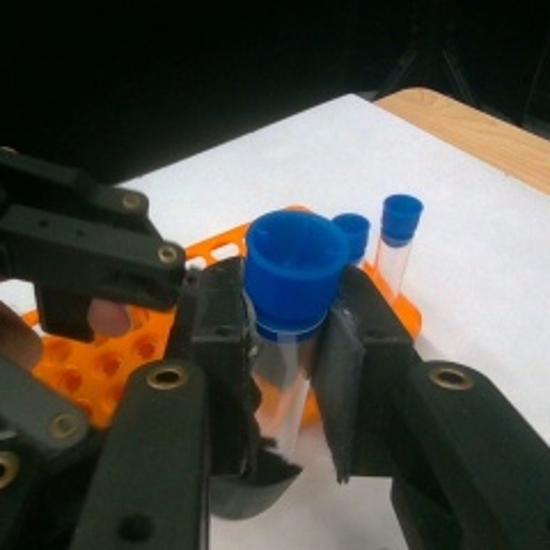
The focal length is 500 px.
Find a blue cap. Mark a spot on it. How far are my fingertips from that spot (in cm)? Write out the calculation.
Where the fingertips would meet: pixel (269, 303), depth ~ 11.2 cm
Blue cap: pixel (296, 255), depth ~ 7.5 cm
Forward = object depth - fingertip depth = 7.5 - 11.2 = -3.7 cm
Right of the fingertips ~ 0.1 cm
Down from the fingertips ~ -0.9 cm
Total distance = sqrt(forward**2 + right**2 + down**2) = sqrt((-3.7)**2 + 0.1**2 + (-0.9)**2) = 3.8 cm
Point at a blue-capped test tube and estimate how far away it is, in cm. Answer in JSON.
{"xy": [402, 205], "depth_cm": 21.2}
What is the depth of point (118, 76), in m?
0.948
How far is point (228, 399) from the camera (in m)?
0.067
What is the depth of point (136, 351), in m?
0.267
